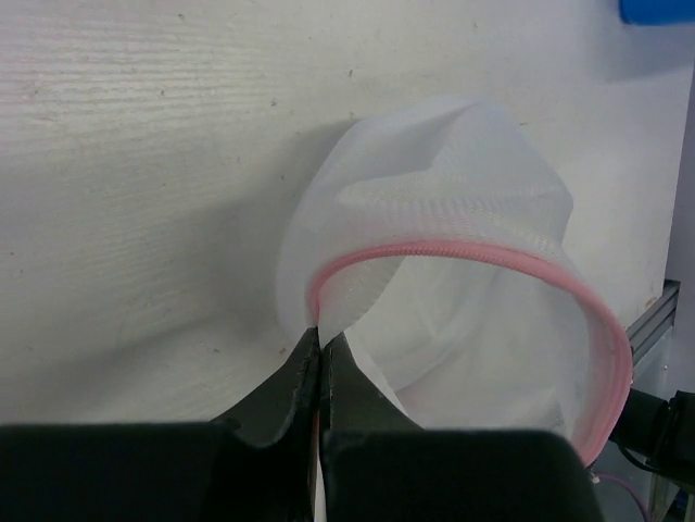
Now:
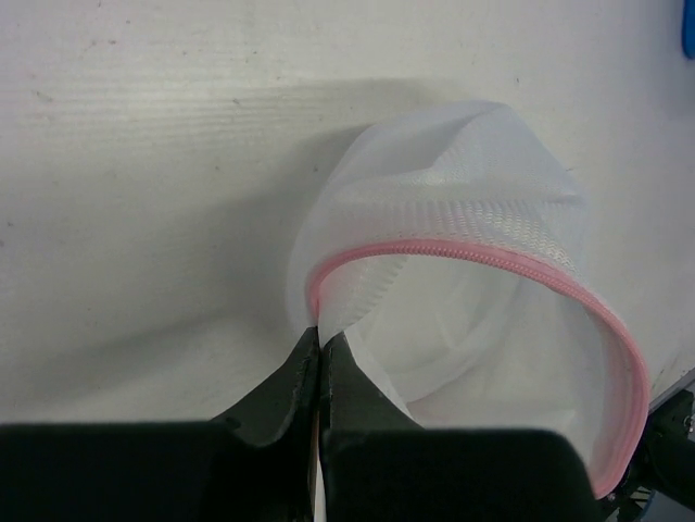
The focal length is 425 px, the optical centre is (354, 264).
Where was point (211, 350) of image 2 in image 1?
[165, 304]
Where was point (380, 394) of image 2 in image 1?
on the gripper
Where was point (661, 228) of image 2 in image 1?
[605, 188]
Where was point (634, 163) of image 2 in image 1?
[582, 121]
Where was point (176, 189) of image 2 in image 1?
[115, 114]
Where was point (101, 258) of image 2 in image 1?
[25, 192]
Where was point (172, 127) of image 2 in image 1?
[106, 39]
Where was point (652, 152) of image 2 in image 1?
[596, 112]
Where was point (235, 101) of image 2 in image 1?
[180, 16]
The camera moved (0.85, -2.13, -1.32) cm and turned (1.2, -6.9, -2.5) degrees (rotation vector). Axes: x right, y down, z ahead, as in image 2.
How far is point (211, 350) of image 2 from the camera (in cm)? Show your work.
Match in image 1: (165, 304)
Lens distortion: small
With the camera's turn undone = (165, 304) rotated by (-1.2, 6.9, 2.5) degrees = (221, 304)
Shift in y = 304 − 350 = -46 px
Pixels from centre = 304 − 264 = 40 px
Depth = (focal length × move down − pixels from centre × move ahead) / shift = (425 × (-2.13) − 40 × (-1.32)) / (-46) = (-905.25 − (-52.8)) / (-46) = -852.45 / (-46) = 18.5 cm
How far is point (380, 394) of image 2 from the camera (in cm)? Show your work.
Match in image 1: it moves with the camera, so can't triangulate
Estimated depth ≈ 8.9 cm
